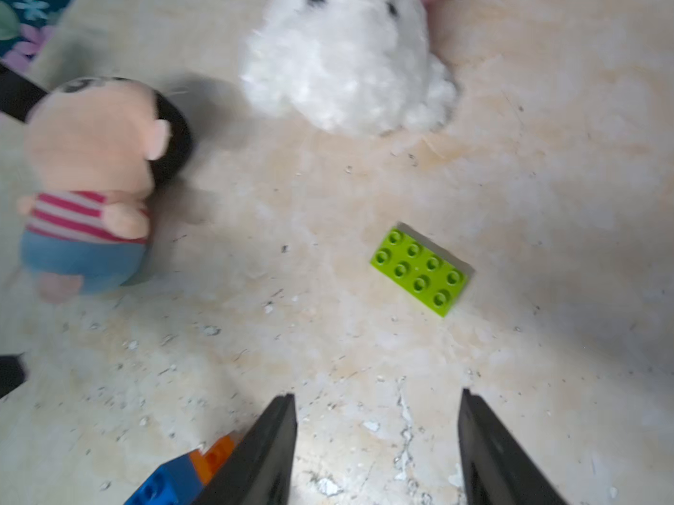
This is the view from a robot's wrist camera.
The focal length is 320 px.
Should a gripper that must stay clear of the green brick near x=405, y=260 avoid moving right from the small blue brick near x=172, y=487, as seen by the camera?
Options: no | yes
yes
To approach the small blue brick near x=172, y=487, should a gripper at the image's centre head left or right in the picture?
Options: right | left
left
